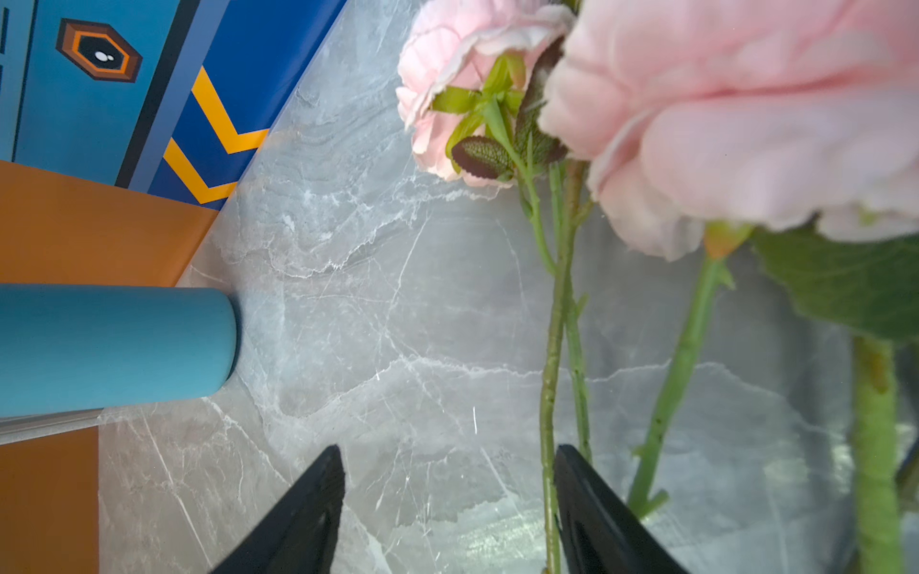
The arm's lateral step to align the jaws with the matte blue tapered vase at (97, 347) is twenty-five centimetres left.
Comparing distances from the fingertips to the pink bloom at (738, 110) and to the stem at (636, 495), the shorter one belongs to the stem.
